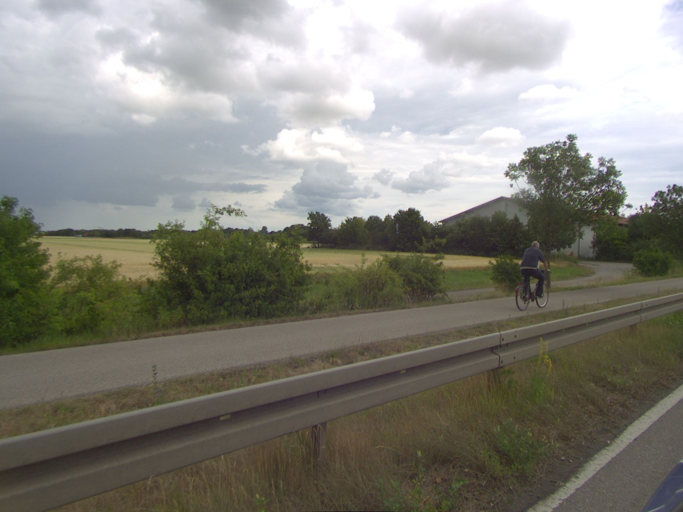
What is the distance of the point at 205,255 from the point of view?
30.3 feet

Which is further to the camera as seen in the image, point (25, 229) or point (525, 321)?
point (525, 321)

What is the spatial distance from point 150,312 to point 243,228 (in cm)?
276

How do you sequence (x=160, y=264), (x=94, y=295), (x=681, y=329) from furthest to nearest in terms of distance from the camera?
(x=160, y=264) → (x=94, y=295) → (x=681, y=329)

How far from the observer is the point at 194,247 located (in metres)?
9.56

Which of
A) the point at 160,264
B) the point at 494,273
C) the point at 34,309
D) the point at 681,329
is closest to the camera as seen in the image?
the point at 681,329

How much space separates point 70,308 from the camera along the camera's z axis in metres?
8.15

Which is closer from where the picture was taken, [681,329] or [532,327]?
[681,329]

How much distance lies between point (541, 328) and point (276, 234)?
620 centimetres

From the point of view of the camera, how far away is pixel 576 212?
54.9 ft

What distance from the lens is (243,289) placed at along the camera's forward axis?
9548mm

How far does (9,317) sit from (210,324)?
311 centimetres

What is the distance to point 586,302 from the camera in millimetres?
12256

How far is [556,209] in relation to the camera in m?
17.1

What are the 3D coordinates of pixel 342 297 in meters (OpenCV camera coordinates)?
(0.03, 1.16, 12.46)

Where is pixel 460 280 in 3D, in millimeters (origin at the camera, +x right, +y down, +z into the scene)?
(7076, 1383, 24961)

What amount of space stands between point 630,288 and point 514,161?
7346 millimetres

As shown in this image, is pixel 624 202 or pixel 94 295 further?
pixel 624 202

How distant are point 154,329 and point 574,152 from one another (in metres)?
17.0

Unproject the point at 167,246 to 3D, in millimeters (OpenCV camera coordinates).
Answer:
(-3741, -187, 9260)

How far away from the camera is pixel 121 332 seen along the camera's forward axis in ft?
26.2

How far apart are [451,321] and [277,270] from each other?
439 cm

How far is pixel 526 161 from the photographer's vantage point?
1904 cm
